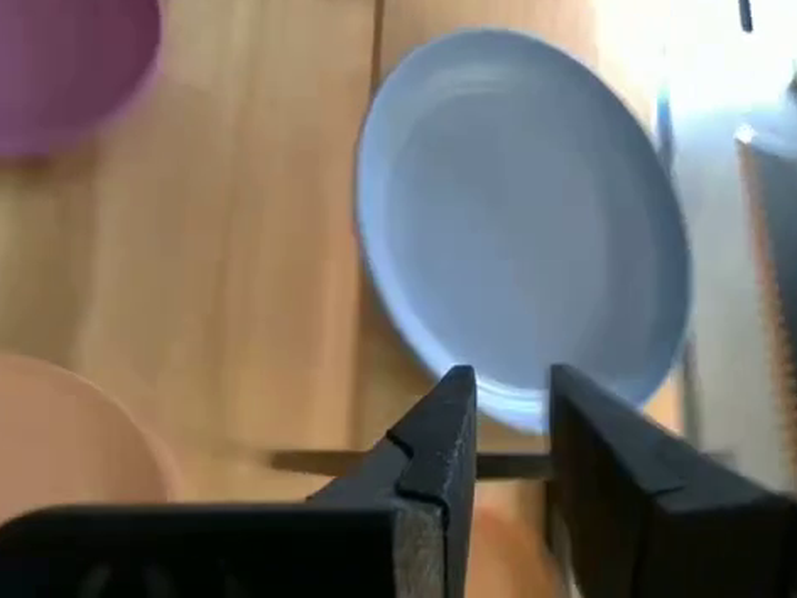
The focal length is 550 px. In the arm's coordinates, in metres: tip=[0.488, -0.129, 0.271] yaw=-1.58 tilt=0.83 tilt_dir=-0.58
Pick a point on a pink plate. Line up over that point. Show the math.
Pink plate: at (32, 56)
Going straight down, the gripper lands at: (252, 441)
Gap right in the image: about -0.151 m
Gap up in the image: about 0.213 m
Image right, in the arm's axes = (cos(yaw), sin(yaw)) = (cos(-1.58), sin(-1.58)) = (-0.009, -1.000)
Image up, in the arm's axes = (-sin(yaw), cos(yaw)) = (1.000, -0.009)
Move = gap right * image right + gap up * image up = -0.151 * (-0.009, -1.000) + 0.213 * (1.000, -0.009) = (0.214, 0.149) m
New position = tip + move = (0.488, -0.129) + (0.214, 0.149) = (0.702, 0.020) m
Distance to move = sqrt(0.214^2 + 0.149^2) = 0.261 m
Lined up already (within 0.02 m)? 0.261 >= 0.02, so no
